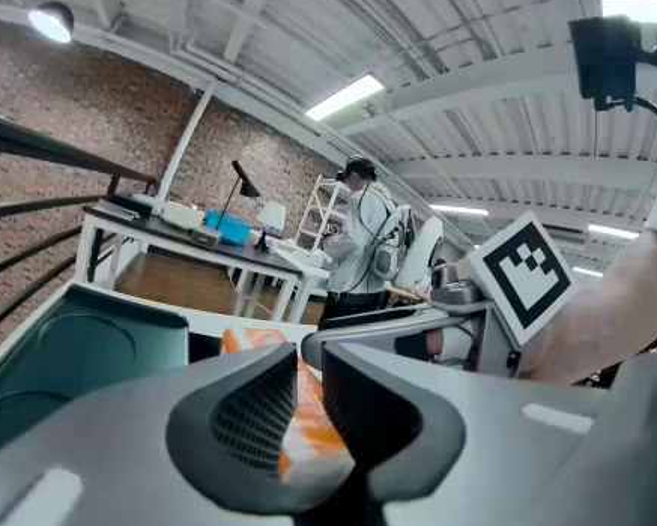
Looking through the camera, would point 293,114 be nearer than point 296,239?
Yes

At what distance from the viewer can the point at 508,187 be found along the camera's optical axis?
3.291m

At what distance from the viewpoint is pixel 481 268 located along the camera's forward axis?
0.124 meters

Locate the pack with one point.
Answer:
(247, 338)

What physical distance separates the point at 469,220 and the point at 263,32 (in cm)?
501.3

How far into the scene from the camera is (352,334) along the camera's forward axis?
5.42 inches

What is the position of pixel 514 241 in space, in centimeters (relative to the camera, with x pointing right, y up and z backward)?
(11.9, 1.1, -12.3)

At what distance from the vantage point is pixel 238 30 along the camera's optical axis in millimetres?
1504

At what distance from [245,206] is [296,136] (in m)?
1.419

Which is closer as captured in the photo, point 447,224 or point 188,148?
point 188,148

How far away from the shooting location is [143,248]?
2480mm

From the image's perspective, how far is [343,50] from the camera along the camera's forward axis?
5.797ft

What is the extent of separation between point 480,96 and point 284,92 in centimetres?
262.6

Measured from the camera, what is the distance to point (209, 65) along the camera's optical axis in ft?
6.774

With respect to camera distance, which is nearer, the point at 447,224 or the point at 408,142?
the point at 408,142

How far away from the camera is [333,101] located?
1.986 metres

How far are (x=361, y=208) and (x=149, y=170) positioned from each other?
2.966 metres

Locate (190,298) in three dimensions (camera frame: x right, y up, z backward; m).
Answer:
(-1.357, -0.380, -2.031)
